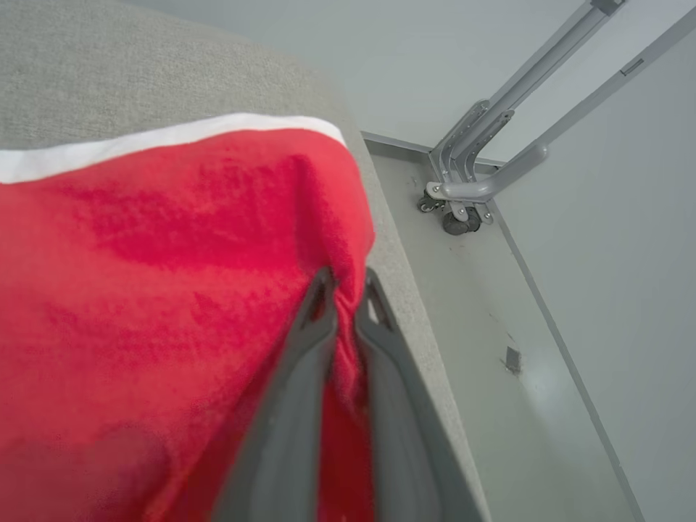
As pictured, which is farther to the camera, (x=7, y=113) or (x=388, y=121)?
(x=388, y=121)

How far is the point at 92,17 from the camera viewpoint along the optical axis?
0.691ft

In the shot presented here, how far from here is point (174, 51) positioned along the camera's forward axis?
0.748ft

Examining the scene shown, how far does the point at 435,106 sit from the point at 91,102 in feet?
2.350

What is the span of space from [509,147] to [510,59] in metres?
0.241

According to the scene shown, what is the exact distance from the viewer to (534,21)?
2.035 ft

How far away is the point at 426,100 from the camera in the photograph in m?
0.743

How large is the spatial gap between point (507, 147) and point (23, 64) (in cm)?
92.8

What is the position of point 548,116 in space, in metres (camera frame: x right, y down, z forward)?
(0.454, -0.329, 0.794)

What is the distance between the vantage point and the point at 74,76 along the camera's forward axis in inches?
7.10

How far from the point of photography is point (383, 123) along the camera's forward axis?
0.774 metres

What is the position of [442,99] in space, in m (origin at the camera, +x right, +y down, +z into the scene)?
(0.200, -0.344, 0.750)

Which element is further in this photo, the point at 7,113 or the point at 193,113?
the point at 193,113

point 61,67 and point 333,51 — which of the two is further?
point 333,51

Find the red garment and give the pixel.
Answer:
[104, 305]

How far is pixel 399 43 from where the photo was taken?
1.983 ft

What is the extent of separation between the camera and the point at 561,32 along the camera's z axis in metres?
0.646

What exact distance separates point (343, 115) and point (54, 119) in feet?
0.667
